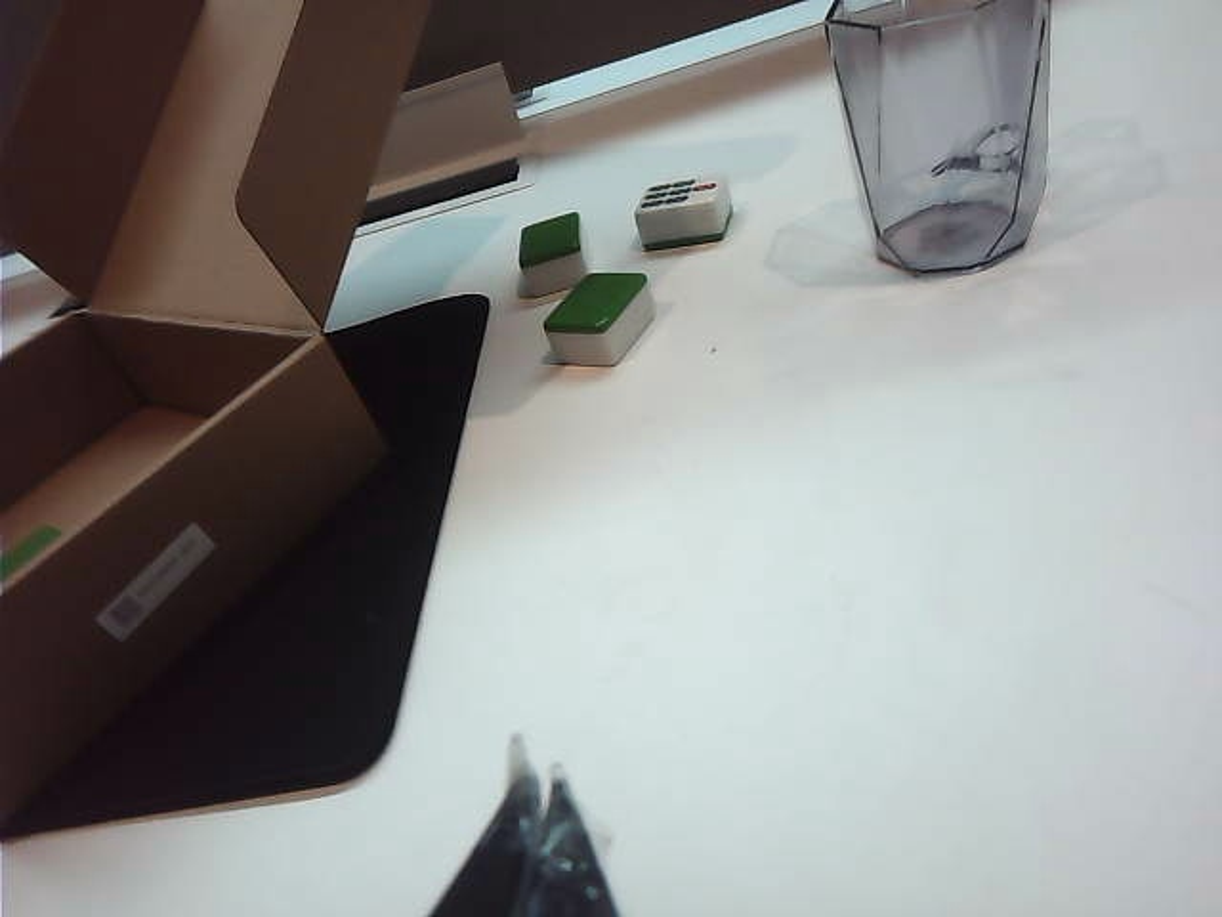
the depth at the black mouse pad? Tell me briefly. 28 cm or so.
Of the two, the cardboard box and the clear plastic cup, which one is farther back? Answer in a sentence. The cardboard box is the more distant one.
